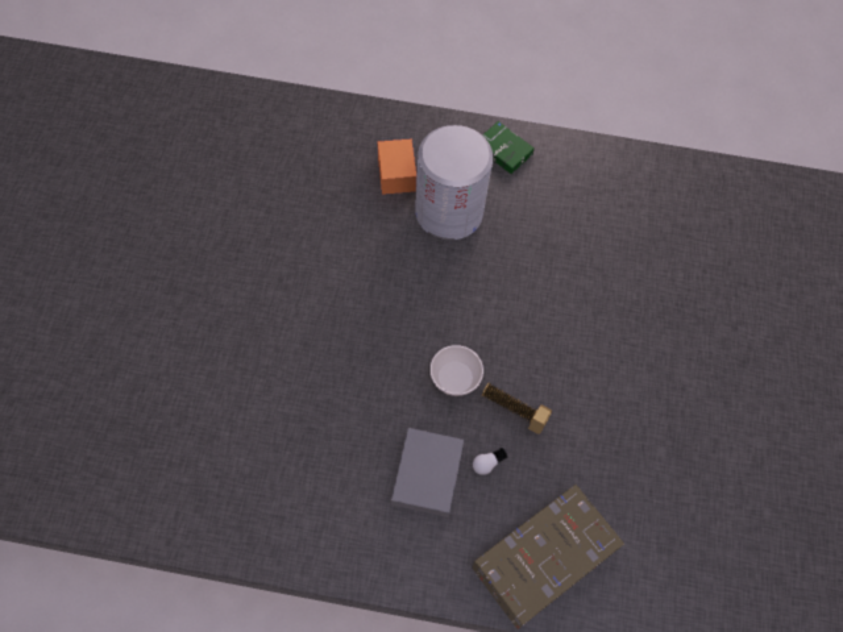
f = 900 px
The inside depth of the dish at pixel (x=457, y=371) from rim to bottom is 0.020m.
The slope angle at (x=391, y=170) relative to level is 1°.
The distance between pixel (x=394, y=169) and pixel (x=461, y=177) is 0.121m.
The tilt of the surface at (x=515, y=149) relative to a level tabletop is 0°.
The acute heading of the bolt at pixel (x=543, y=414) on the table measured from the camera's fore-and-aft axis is 64°.
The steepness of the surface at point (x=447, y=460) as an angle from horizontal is 0°.
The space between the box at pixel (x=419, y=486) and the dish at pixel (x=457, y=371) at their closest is 0.041m.
